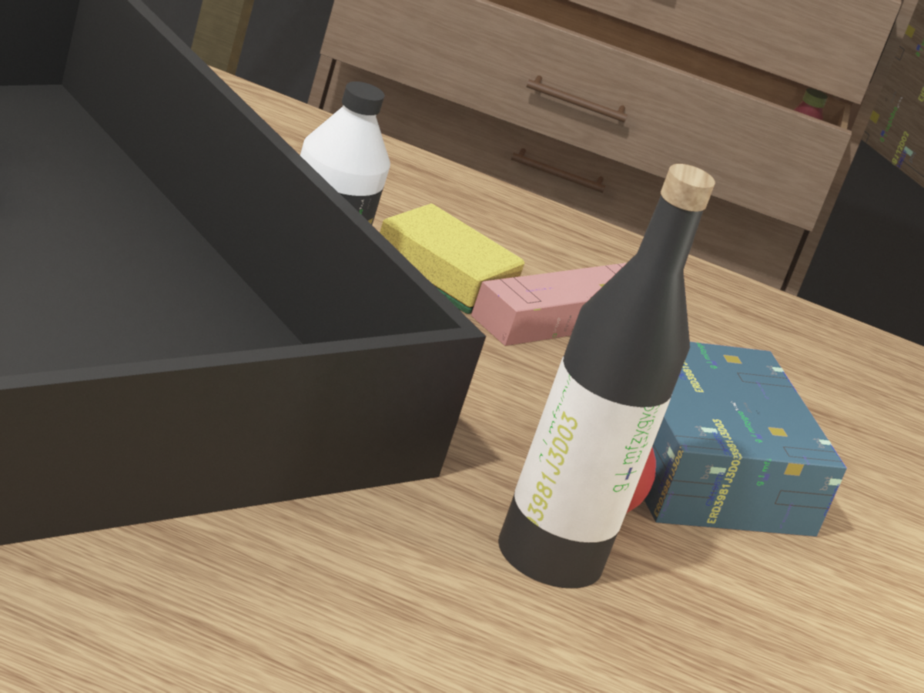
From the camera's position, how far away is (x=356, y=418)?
4.974 feet

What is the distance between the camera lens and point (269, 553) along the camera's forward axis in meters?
1.466

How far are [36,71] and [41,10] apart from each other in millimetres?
58

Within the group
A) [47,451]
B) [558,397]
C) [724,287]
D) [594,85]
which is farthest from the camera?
[594,85]

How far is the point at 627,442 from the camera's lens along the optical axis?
1471mm

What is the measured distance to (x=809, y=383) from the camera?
188.8cm

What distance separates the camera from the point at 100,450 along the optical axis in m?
1.396

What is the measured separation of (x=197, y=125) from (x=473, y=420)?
1.106 ft

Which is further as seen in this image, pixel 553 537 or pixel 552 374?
pixel 552 374

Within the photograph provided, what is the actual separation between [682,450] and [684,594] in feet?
0.347

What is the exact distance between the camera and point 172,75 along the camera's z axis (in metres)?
1.815

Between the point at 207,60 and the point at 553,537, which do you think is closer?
the point at 553,537

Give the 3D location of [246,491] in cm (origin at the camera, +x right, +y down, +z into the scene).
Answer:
(-14.3, 9.6, 149.5)

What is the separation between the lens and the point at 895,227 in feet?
14.298

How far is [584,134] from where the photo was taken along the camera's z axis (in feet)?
9.623

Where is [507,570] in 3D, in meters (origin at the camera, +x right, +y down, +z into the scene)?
(0.031, 0.152, 1.527)

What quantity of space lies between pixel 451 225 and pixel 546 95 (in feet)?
3.544
